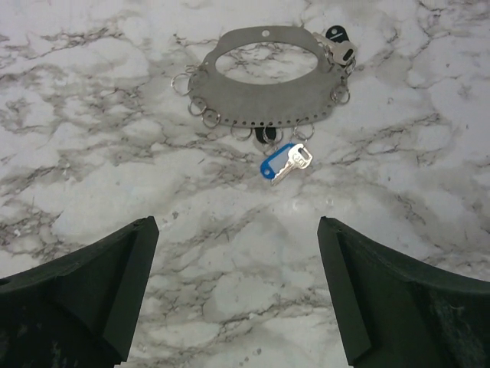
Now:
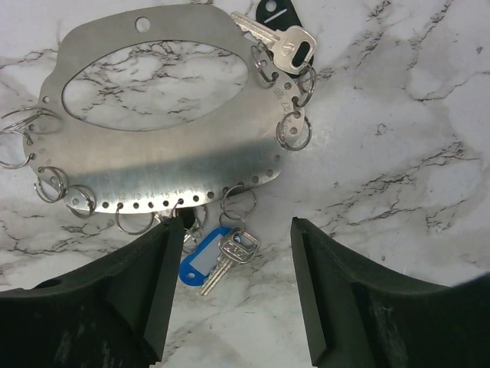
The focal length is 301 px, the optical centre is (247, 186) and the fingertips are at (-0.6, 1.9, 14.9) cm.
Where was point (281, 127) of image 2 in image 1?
[333, 90]
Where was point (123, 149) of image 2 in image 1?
[243, 92]
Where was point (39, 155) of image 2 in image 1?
[195, 89]
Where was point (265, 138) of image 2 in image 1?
[323, 95]
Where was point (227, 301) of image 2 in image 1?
[286, 193]
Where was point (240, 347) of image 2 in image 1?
[290, 228]
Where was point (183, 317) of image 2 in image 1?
[256, 201]
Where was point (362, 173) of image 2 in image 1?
[378, 124]
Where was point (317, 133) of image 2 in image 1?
[352, 98]
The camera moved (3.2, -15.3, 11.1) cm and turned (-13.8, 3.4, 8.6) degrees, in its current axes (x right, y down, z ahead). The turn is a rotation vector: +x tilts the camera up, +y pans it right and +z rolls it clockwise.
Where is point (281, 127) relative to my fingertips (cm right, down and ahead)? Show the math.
Match in image 1: (333, 90)
Lens distortion: small
With the camera's turn undone = (333, 90) rotated by (13.8, -3.4, -8.6) degrees = (300, -8)
Parallax in y = -8 − 127 = -135 px
Pixels from centre = -8 − 186 = -194 px
Depth = (focal length × move down − pixels from centre × move ahead) ÷ parallax = (301 × (-15.3) − (-194) × 11.1) ÷ (-135) = (-4605.3 − (-2153.4)) ÷ (-135) = -2451.9 ÷ (-135) = 18.2 cm
Right of the camera = (x − centre x) × depth ÷ focal length = (281 − 247) × 18.2 ÷ 301 = 2.1 cm
Down from the camera = (y − centre y) × depth ÷ focal length = (127 − 186) × 18.2 ÷ 301 = -3.6 cm
Offset = (right, down, depth) − fingertips = (2.1, -3.6, 18.2) − (-0.6, 1.9, 14.9) = (2.7, -5.5, 3.3) cm
Is that point where the fingertips would close? no
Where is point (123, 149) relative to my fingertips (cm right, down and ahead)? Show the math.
Match in image 1: (243, 92)
Lens distortion: small
With the camera's turn undone = (243, 92) rotated by (13.8, -3.4, -8.6) degrees = (202, 7)
Parallax in y = 7 − 149 = -142 px
Pixels from centre = 7 − 186 = -179 px
Depth = (focal length × move down − pixels from centre × move ahead) ÷ parallax = (301 × (-15.3) − (-179) × 11.1) ÷ (-142) = (-4605.3 − (-1986.9)) ÷ (-142) = -2618.4 ÷ (-142) = 18.4 cm
Right of the camera = (x − centre x) × depth ÷ focal length = (123 − 247) × 18.4 ÷ 301 = -7.6 cm
Down from the camera = (y − centre y) × depth ÷ focal length = (149 − 186) × 18.4 ÷ 301 = -2.3 cm
Offset = (right, down, depth) − fingertips = (-7.6, -2.3, 18.4) − (-0.6, 1.9, 14.9) = (-7.0, -4.2, 3.5) cm
Is that point where the fingertips would close? no
